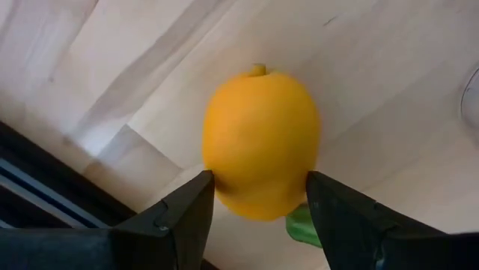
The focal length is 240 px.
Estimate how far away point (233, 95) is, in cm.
10.6
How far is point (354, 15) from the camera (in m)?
0.11
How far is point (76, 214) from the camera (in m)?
0.16
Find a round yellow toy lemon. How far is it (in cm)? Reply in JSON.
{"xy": [262, 130], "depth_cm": 10.0}
